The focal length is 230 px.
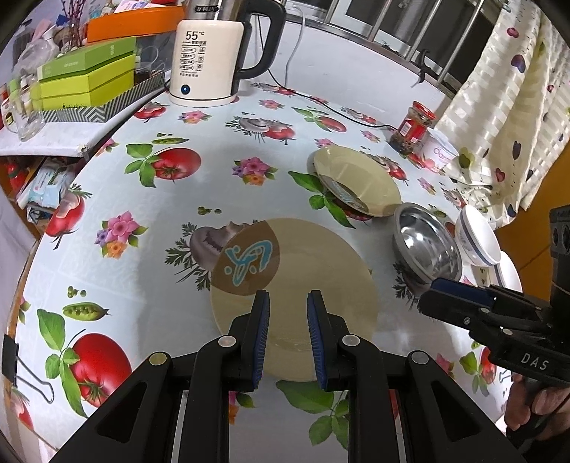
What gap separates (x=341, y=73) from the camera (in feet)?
1.863

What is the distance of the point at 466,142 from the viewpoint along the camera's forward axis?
0.531 m

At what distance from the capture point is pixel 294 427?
0.133 meters

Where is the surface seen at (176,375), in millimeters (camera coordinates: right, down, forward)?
(-38, 50, 62)

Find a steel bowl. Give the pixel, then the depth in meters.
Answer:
[429,246], 0.293 meters

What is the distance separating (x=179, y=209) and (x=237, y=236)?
3.21 inches

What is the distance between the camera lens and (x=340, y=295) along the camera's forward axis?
0.668 ft

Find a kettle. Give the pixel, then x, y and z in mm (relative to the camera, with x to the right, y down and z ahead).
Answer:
(210,57), at (-128, -302, 296)

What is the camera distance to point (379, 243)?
0.277 metres

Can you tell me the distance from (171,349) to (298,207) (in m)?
0.203

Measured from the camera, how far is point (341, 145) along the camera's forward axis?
40.6cm

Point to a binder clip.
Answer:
[13,358]

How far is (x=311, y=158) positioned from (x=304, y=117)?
166 mm

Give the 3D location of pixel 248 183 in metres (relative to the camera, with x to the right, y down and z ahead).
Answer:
(-0.045, -0.059, 0.274)

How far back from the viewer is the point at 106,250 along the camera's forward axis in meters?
0.174

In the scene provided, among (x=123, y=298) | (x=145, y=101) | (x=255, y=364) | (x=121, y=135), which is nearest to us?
(x=255, y=364)

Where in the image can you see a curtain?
(511, 102)

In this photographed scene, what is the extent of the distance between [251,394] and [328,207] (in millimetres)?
230

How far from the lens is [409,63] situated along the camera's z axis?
0.503 metres

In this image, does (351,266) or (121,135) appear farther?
(121,135)

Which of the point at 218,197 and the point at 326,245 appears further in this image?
the point at 218,197

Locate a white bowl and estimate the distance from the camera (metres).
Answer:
(477, 239), 0.242 metres
